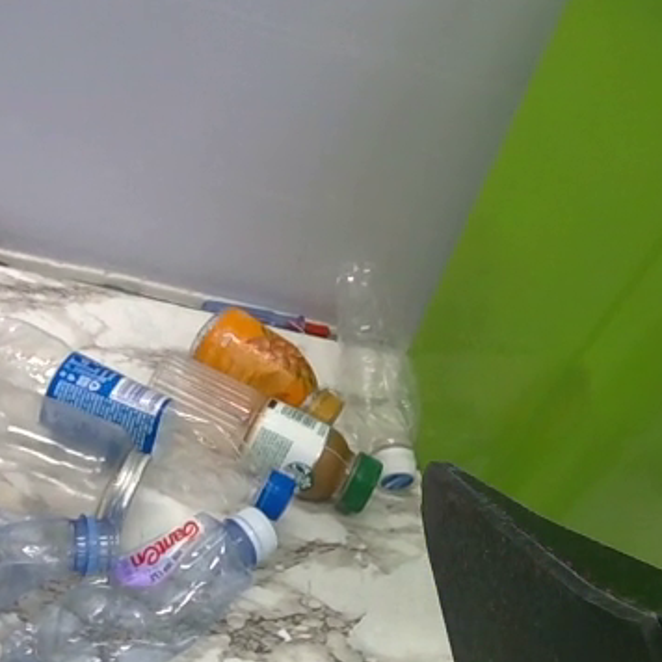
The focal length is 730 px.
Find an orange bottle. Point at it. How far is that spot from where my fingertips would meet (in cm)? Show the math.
Where the fingertips would meet: at (203, 479), depth ≈ 14.9 cm
Orange bottle: at (237, 344), depth ≈ 53.4 cm
Ahead = object depth − fingertip depth = 53.4 − 14.9 = 38.5 cm
Right of the fingertips ≈ 0.7 cm
Down from the fingertips ≈ -4.9 cm
Straight-line distance = √(ahead² + right² + down²) = √(38.5² + 0.7² + (-4.9)²) = 38.8 cm
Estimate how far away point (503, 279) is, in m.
0.491
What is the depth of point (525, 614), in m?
0.098
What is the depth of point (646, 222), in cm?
36.1
